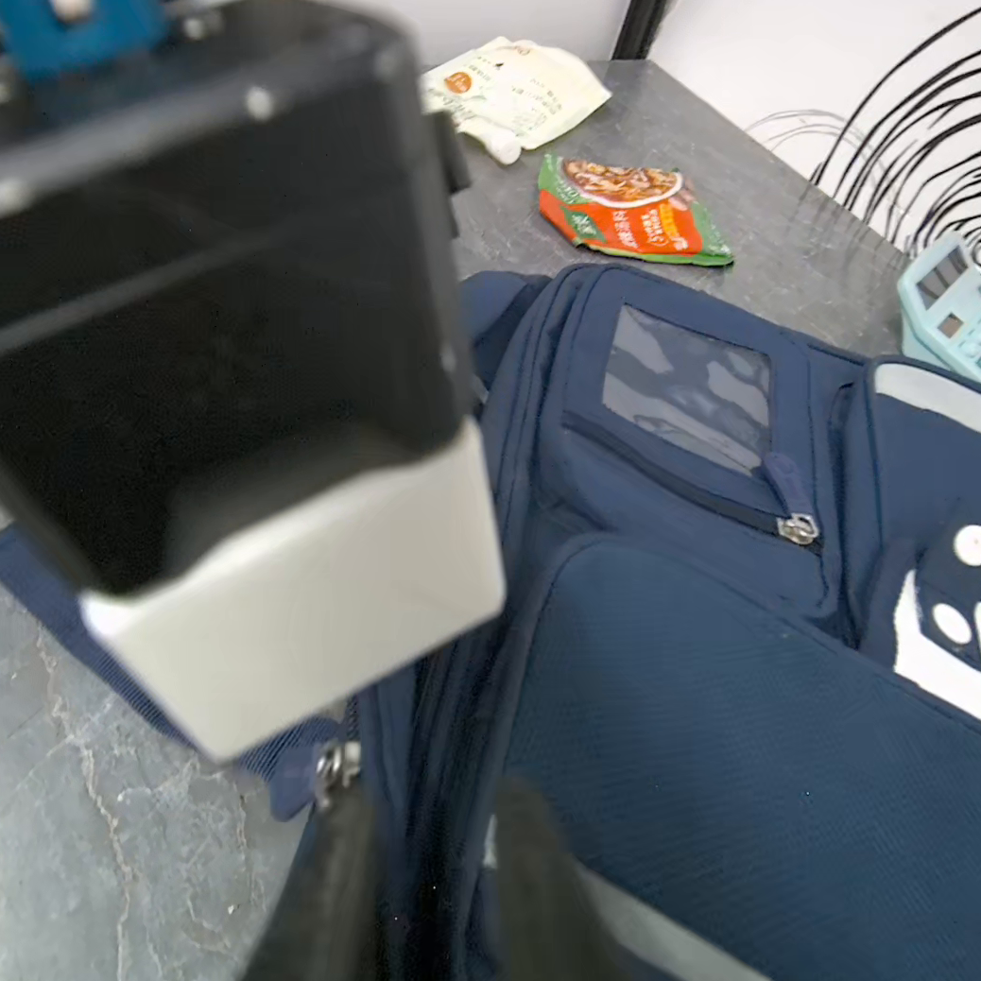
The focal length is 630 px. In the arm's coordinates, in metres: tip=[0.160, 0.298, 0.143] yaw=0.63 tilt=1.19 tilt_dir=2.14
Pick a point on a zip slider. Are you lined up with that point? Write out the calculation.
Zip slider: at (800, 528)
Going straight down, the gripper lands at: (356, 932)
Gap right in the picture ≈ 0.163 m
Gap up in the picture ≈ 0.117 m
Picture right, in the arm's axes = (cos(yaw), sin(yaw)) = (cos(0.63), sin(0.63)) = (0.808, 0.589)
Picture up, in the arm's axes = (-sin(yaw), cos(yaw)) = (-0.589, 0.808)
Move = gap right · picture right + gap up · picture up = 0.163 · (0.808, 0.589) + 0.117 · (-0.589, 0.808) = (0.063, 0.191) m
Target = tip + move = (0.160, 0.298) + (0.063, 0.191) = (0.223, 0.489) m
Length of the move = √(0.063² + 0.191²) = 0.201 m
Lined up (within 0.02 m)? 0.201 ≥ 0.02, so no
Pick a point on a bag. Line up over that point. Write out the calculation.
Bag: at (863, 681)
Going straight down, the gripper lands at: (356, 932)
Gap right in the picture ≈ 0.143 m
Gap up in the picture ≈ 0.050 m
Picture right, in the arm's axes = (cos(yaw), sin(yaw)) = (cos(0.63), sin(0.63)) = (0.808, 0.589)
Picture up, in the arm's axes = (-sin(yaw), cos(yaw)) = (-0.589, 0.808)
Move = gap right · picture right + gap up · picture up = 0.143 · (0.808, 0.589) + 0.050 · (-0.589, 0.808) = (0.086, 0.125) m
Target = tip + move = (0.160, 0.298) + (0.086, 0.125) = (0.246, 0.423) m
Length of the move = √(0.086² + 0.125²) = 0.152 m
Already lined up (within 0.02 m)? 0.152 ≥ 0.02, so no
